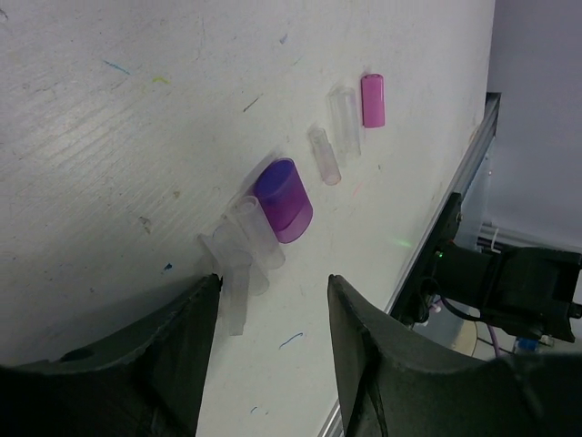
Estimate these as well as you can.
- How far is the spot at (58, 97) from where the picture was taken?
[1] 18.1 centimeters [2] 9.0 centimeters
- 2
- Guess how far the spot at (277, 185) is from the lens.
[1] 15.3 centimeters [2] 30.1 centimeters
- 1
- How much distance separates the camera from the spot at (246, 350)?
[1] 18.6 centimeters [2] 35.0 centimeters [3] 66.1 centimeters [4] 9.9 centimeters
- 1
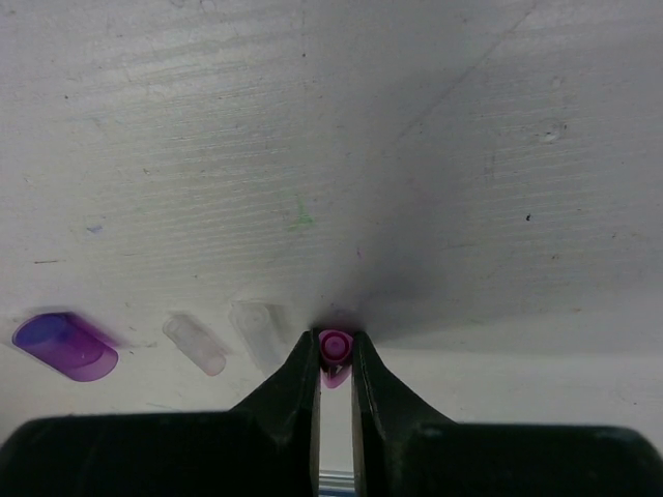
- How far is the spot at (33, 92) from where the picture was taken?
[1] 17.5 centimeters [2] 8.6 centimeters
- 2
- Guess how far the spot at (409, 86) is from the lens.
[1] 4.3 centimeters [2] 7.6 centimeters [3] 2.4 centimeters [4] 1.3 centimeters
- 2
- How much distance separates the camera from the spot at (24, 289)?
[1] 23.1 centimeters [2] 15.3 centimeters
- 2
